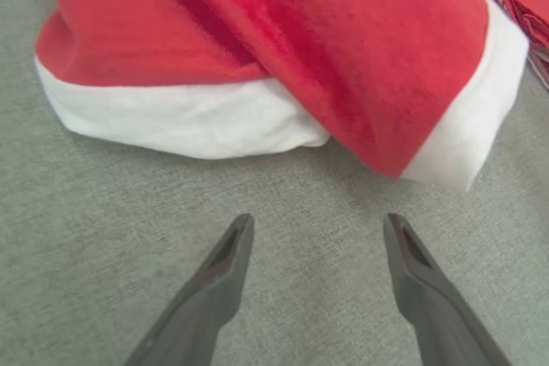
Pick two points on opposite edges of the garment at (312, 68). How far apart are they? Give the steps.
Actual size ≈ 16.4 cm
Endpoints: (36, 62), (522, 74)
Size in the image = √((522 - 36)² + (74 - 62)²) = 486 px
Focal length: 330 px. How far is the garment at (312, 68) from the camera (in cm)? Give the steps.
Depth = focal length · actual size / size in the image = 330 · 16.4 / 486 = 11.1 cm
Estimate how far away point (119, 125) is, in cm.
11.4
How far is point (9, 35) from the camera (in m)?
0.138
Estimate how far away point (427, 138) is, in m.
0.104
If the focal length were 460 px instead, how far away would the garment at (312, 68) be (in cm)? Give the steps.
Depth = focal length · actual size / size in the image = 460 · 16.4 / 486 = 15.5 cm
